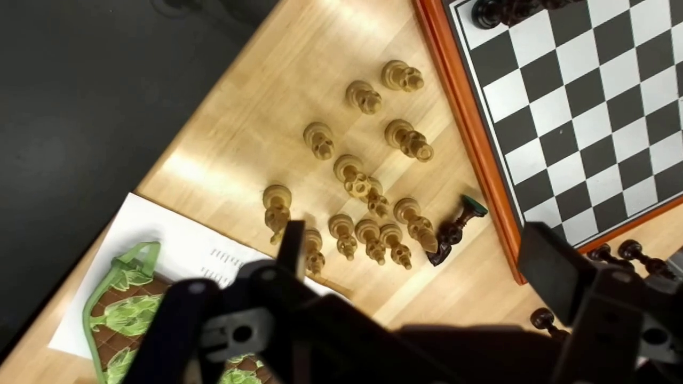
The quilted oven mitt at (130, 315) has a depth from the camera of 0.407 metres.
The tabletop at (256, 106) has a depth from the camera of 0.373 metres.
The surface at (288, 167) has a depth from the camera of 0.402 metres.
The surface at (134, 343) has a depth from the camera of 0.428 metres.
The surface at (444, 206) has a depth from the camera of 0.447 metres.
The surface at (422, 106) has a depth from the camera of 0.398 metres.
